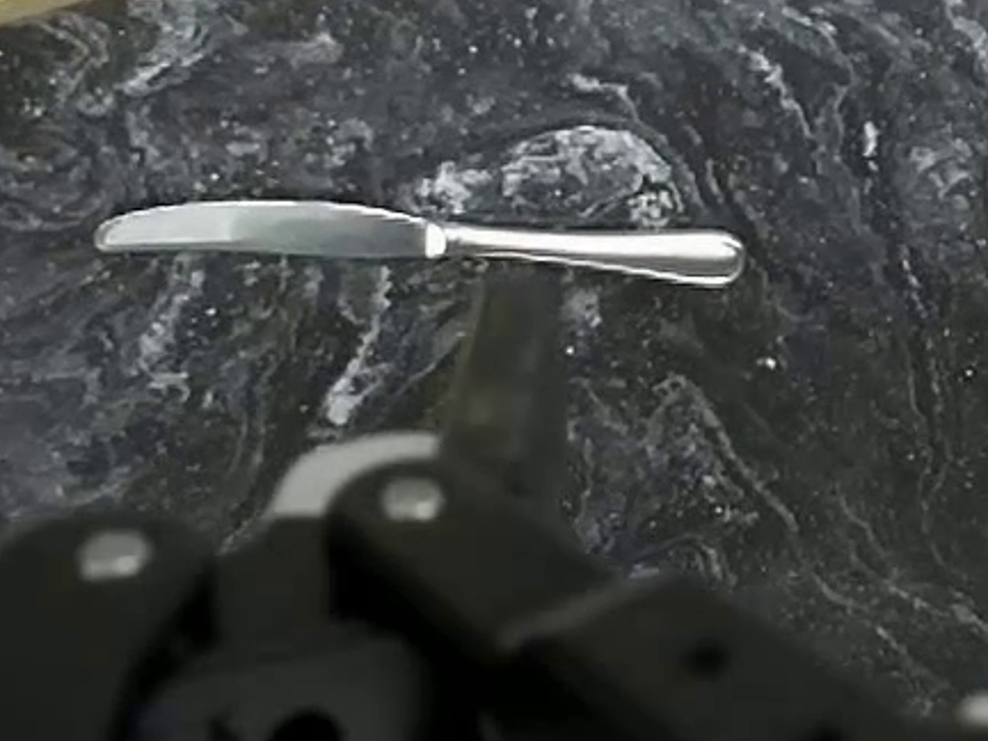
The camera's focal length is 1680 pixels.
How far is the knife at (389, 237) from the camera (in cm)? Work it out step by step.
Actual span ~ 22.6 cm
Edge pixels: (109, 221), (744, 258)
Span in pixels = sqrt((744 - 109)**2 + (258 - 221)**2) = 636 px
Distance from the camera = focal length * actual span / span in pixels = 1680 * 22.6 / 636 = 59.7 cm
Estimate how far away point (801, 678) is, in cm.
9.0
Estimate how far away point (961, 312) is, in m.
0.658
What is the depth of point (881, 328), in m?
0.654
